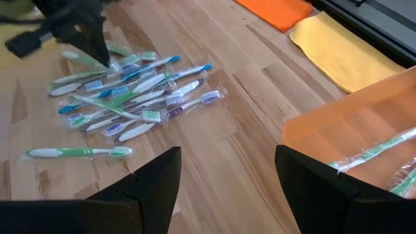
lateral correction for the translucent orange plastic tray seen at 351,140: right
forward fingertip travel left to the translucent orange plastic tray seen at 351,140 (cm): 17
